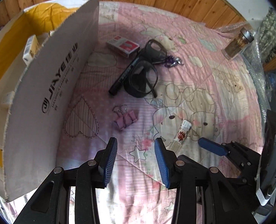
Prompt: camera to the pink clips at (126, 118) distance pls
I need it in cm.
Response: 18.9 centimetres

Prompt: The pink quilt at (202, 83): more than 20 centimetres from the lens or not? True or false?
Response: true

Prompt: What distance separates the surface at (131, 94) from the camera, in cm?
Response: 20.5 centimetres

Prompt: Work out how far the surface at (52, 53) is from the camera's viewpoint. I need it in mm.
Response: 85 millimetres

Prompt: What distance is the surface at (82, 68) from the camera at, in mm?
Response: 192 millimetres

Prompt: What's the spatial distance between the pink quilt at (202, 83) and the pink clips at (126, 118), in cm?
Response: 21.8 centimetres

